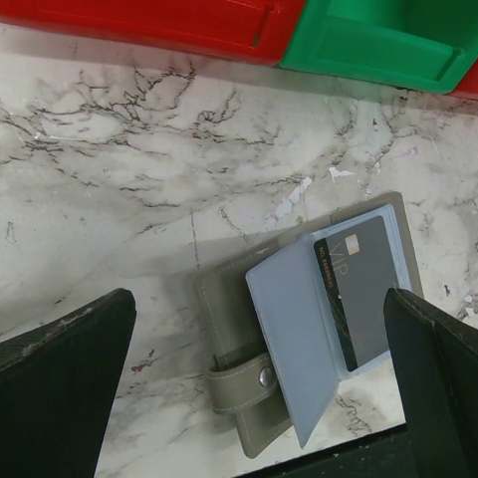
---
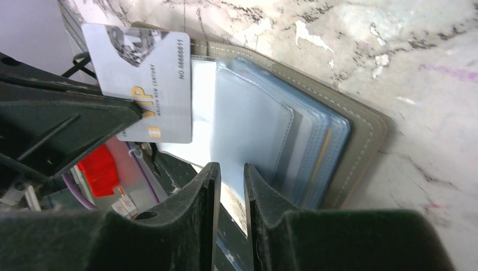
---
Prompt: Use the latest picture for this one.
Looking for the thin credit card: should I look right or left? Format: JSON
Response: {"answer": "left"}

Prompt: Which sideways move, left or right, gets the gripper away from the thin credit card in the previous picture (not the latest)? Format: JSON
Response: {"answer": "left"}

